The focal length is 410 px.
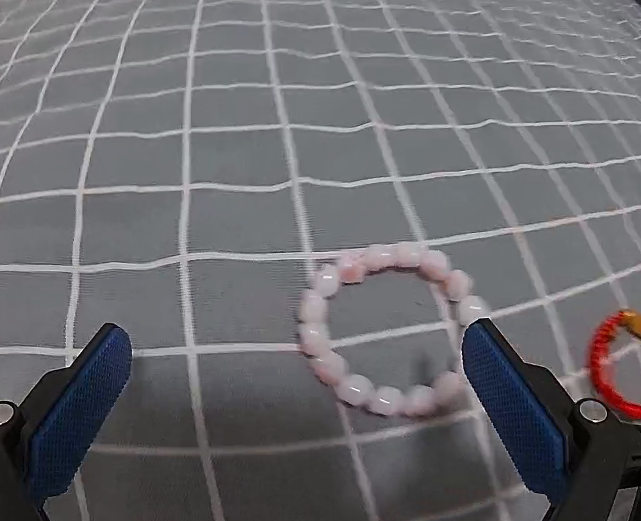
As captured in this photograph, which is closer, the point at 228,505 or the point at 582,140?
the point at 228,505

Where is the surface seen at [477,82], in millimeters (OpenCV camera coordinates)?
(109, -118, 247)

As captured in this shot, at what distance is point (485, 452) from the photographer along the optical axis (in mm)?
135

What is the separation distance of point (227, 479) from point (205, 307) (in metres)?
0.06

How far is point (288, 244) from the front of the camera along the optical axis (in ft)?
0.55

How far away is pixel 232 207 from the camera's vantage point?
0.17 meters

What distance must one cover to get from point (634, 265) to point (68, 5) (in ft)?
1.53

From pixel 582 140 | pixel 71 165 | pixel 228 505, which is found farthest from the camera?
pixel 582 140

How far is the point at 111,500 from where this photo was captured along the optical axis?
11.0 centimetres

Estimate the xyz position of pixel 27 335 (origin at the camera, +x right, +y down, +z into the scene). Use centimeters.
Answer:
(-11.5, 3.3, 13.2)

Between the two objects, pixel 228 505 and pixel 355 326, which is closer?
pixel 228 505

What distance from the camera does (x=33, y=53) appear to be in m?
0.22

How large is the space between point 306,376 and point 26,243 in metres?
0.13

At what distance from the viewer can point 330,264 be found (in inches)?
6.25

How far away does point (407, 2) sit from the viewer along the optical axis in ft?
0.99

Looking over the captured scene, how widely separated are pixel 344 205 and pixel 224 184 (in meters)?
0.05

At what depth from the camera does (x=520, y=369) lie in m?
0.09
